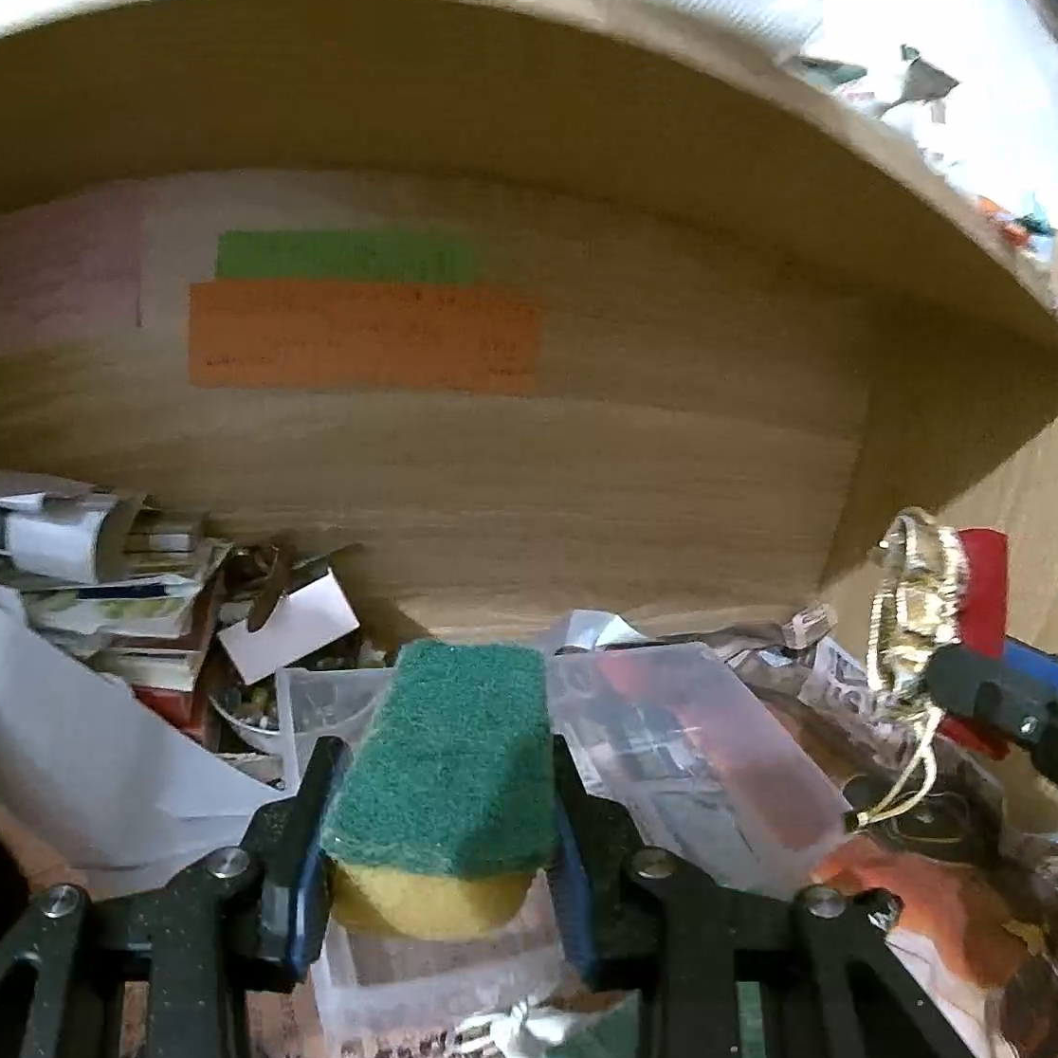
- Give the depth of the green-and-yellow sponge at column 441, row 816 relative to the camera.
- 9 cm
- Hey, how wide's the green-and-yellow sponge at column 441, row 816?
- 4 cm
